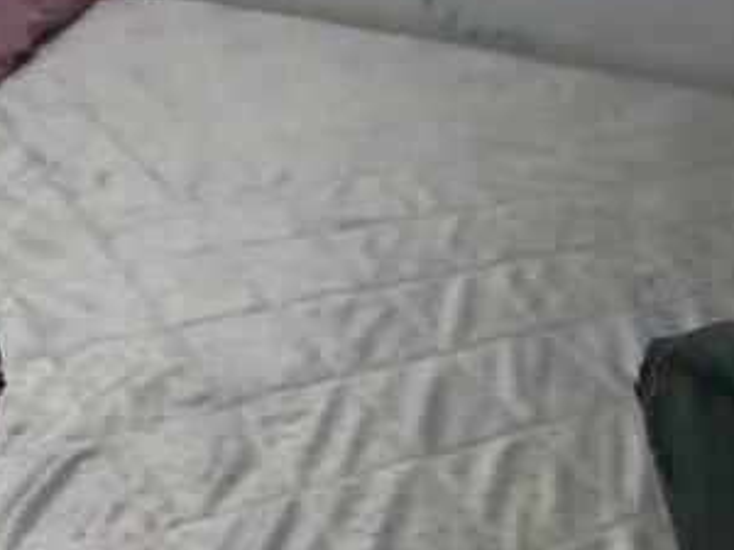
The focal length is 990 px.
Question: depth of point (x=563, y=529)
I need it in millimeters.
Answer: 635

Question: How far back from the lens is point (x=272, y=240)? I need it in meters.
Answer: 0.88

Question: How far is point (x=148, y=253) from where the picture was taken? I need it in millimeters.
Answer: 840

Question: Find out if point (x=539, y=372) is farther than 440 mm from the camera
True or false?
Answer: True.

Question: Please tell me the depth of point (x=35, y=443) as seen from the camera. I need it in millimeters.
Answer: 626

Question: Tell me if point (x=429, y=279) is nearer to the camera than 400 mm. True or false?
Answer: False.

